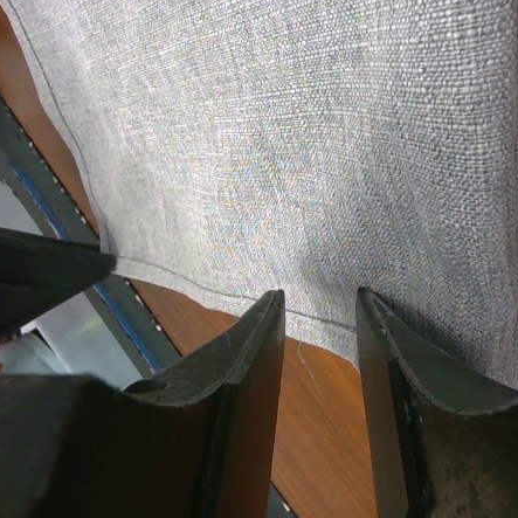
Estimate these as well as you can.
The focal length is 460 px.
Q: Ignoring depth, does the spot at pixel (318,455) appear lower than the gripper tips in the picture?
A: yes
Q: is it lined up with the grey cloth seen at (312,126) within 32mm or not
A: no
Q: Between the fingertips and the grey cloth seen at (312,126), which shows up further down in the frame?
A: the fingertips
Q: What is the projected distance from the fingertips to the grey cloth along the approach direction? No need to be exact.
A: 29mm
